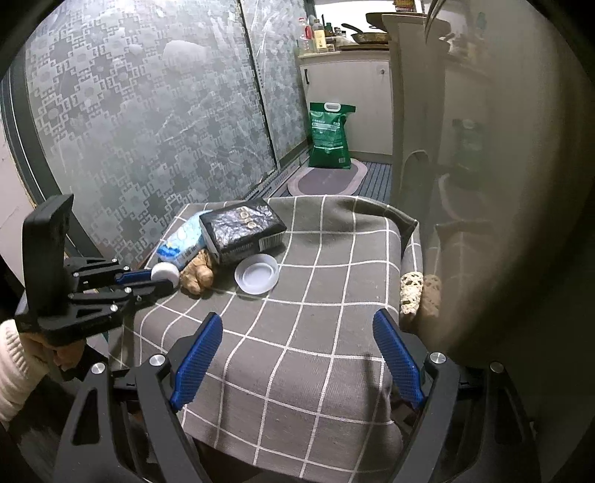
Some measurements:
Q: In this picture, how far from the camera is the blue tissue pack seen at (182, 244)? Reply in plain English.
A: Around 21.9 centimeters.
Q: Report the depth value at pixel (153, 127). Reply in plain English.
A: The depth is 49.4 centimeters.
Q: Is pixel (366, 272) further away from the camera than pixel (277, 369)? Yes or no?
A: Yes.
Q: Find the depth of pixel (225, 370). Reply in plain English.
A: Estimated at 13.1 centimeters.
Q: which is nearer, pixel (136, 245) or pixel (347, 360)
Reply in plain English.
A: Pixel (347, 360) is in front.
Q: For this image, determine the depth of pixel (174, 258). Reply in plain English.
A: The depth is 20.8 centimeters.
